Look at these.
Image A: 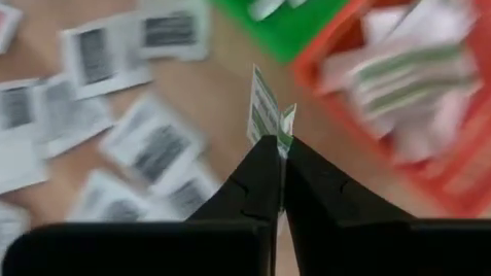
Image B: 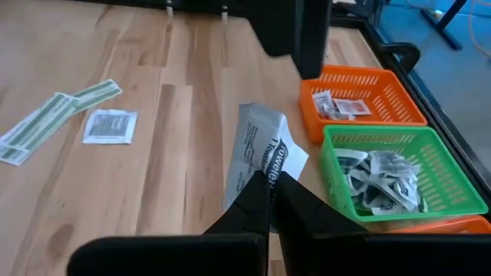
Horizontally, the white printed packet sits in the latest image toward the left.
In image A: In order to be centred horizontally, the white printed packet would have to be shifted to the right.
